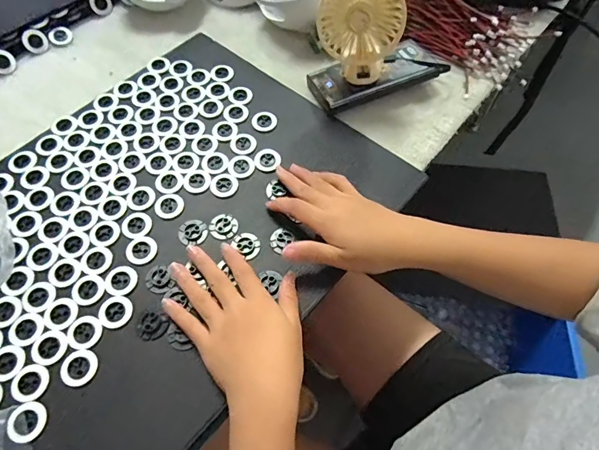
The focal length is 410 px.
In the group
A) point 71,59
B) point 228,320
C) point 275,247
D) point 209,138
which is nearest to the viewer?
point 228,320

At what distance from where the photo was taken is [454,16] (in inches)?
21.14

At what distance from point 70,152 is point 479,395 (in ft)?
1.624

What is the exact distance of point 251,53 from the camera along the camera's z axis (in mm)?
539

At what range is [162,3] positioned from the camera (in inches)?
21.41

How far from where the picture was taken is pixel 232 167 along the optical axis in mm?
441

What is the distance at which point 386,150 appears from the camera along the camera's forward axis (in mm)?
463

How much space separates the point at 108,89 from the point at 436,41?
16.49 inches

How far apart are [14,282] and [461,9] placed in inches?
23.42

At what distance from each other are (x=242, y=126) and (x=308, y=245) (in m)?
0.184

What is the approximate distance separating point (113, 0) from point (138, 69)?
5.50 inches

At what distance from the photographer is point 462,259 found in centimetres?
36.3

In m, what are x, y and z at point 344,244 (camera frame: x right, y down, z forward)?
(0.039, 0.017, 0.359)

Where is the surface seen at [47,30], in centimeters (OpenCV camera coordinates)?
(-32.8, -25.2, 53.8)

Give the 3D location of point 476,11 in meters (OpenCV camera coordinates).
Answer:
(0.230, -0.276, 0.537)

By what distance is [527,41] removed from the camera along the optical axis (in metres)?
0.552

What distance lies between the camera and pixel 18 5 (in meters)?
0.551

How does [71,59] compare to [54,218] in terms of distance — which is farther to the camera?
[71,59]

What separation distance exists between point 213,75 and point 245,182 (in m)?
0.165

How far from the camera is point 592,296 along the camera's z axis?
0.362 meters

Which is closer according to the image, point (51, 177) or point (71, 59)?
point (51, 177)

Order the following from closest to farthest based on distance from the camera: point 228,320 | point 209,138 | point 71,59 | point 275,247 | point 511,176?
point 228,320 → point 275,247 → point 209,138 → point 71,59 → point 511,176

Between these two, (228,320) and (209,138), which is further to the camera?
(209,138)
